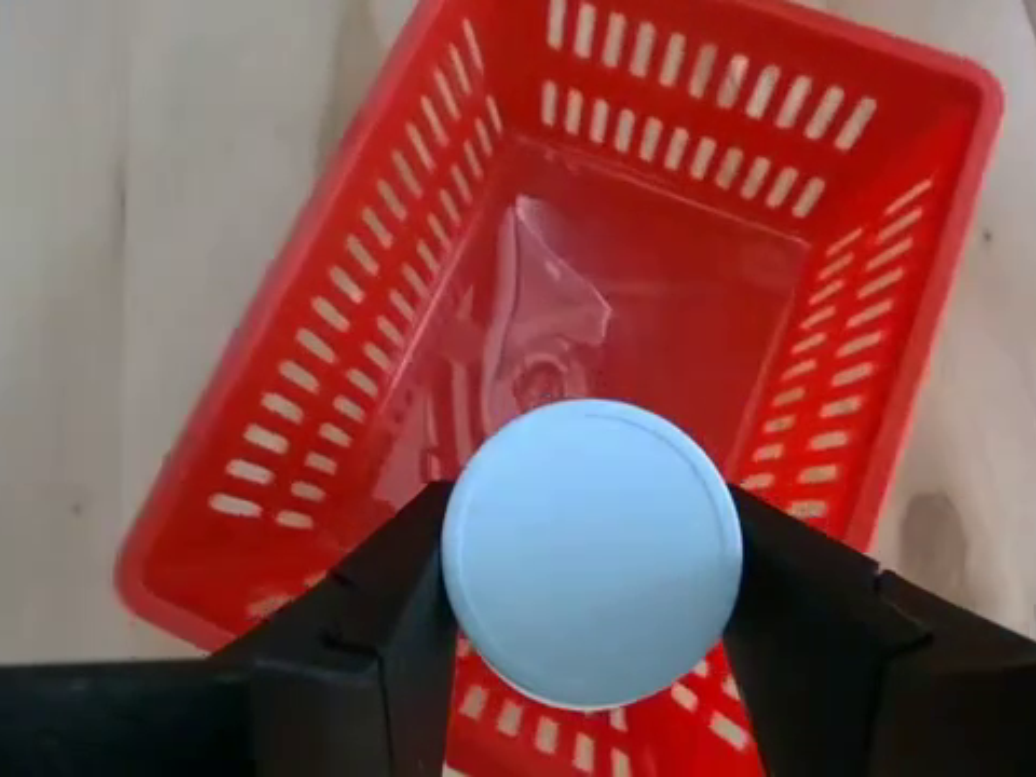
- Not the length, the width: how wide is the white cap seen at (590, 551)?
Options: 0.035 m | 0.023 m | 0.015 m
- 0.035 m
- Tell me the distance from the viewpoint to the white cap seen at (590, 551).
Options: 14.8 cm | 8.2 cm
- 8.2 cm
